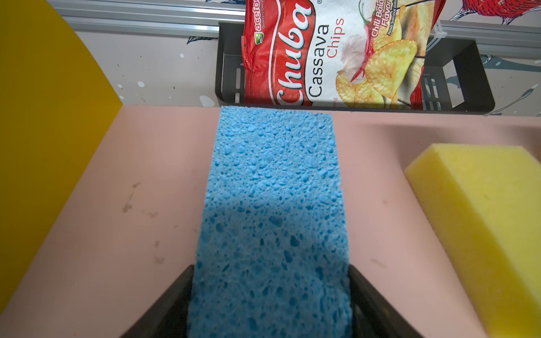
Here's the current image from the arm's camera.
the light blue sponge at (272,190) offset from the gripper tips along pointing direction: 2 centimetres.
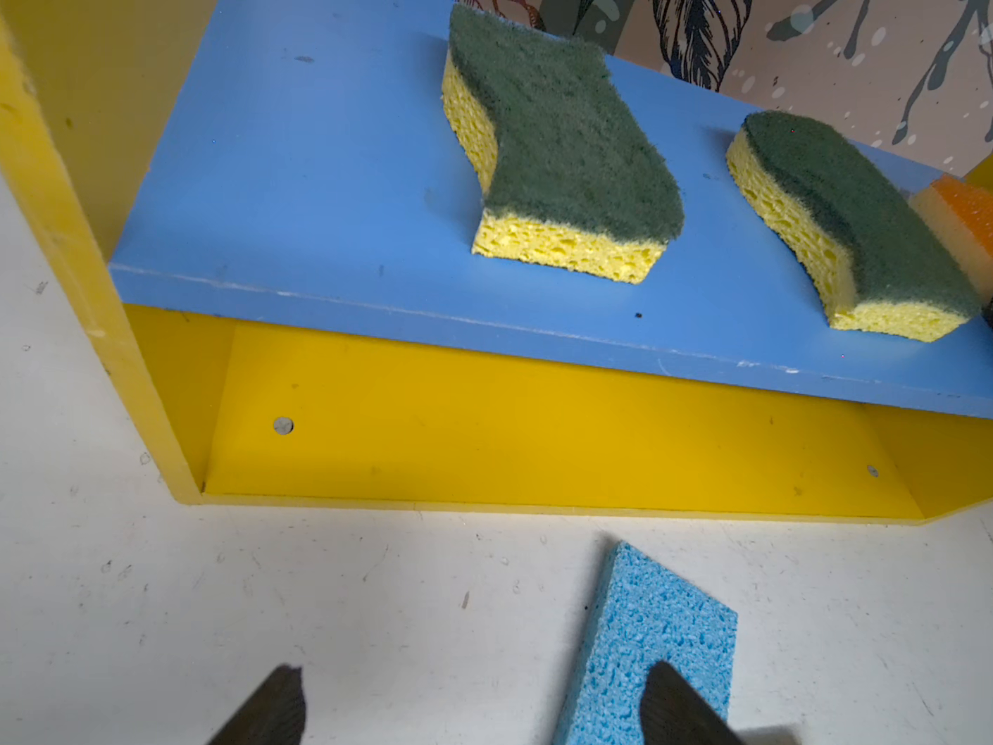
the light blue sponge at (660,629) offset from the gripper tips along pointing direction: 11 centimetres.
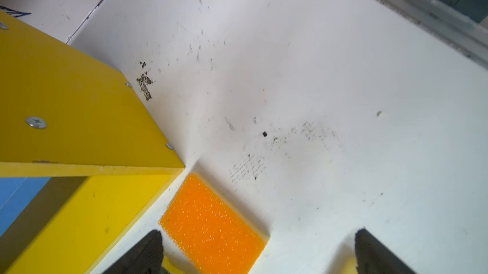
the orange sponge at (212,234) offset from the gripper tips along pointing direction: 8 centimetres.
